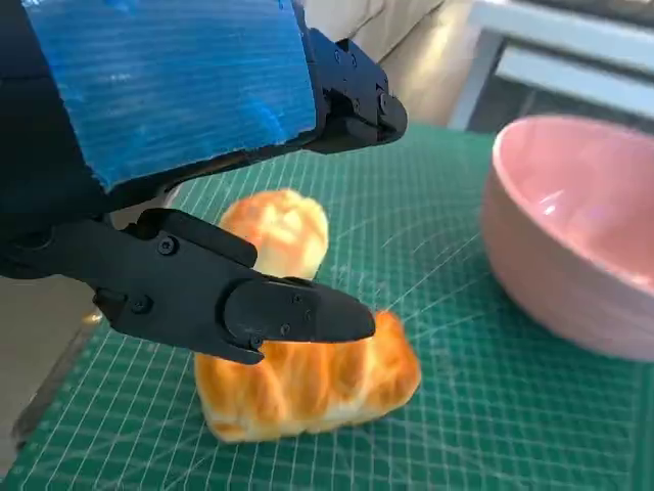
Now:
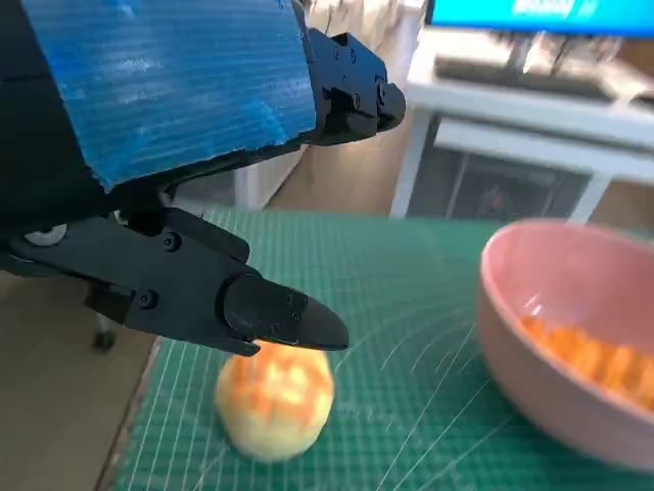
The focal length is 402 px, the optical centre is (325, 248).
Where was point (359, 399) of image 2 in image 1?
[354, 266]
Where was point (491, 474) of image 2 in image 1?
[468, 344]
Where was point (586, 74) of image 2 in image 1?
out of view
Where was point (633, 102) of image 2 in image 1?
out of view
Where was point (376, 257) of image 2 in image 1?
[401, 156]
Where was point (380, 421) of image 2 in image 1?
[370, 286]
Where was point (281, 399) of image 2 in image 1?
[273, 235]
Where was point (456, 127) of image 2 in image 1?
[522, 57]
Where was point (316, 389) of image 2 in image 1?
[309, 234]
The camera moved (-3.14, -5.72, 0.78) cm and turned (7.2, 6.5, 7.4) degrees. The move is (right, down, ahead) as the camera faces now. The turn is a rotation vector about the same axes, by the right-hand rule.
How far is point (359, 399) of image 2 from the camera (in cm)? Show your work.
Same point in image 1: (354, 266)
Lens distortion: small
Without the rotation = (354, 266) rotated by (-7.2, -6.5, -7.4) degrees = (314, 316)
Shift in y = 316 - 399 = -83 px
Pixels from centre = 316 - 248 = 68 px
Depth = (focal length * move down - pixels from centre * move ahead) / shift = (402 * (-5.72) - 68 * 0.78) / (-83) = (-2299.44 - 53.04) / (-83) = -2352.48 / (-83) = 28.3 cm
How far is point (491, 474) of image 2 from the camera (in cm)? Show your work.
Same point in image 1: (468, 344)
Lens distortion: small
Without the rotation = (468, 344) rotated by (-7.2, -6.5, -7.4) degrees = (437, 378)
Shift in y = 378 - 474 = -96 px
Pixels from centre = 378 - 248 = 130 px
Depth = (focal length * move down - pixels from centre * move ahead) / shift = (402 * (-5.72) - 130 * 0.78) / (-96) = (-2299.44 - 101.4) / (-96) = -2400.84 / (-96) = 25.0 cm
